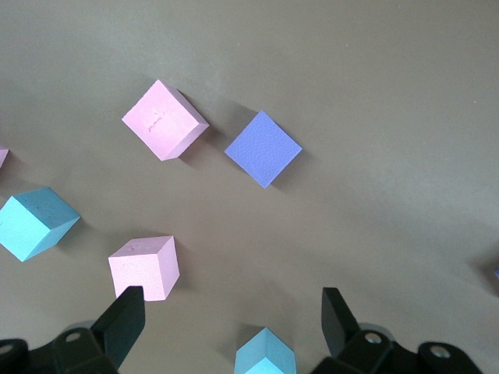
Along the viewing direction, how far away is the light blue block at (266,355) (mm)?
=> 381 mm
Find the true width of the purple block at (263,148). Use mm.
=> 60 mm
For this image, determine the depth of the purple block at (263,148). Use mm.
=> 326 mm
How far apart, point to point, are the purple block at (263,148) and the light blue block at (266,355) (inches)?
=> 10.3 in
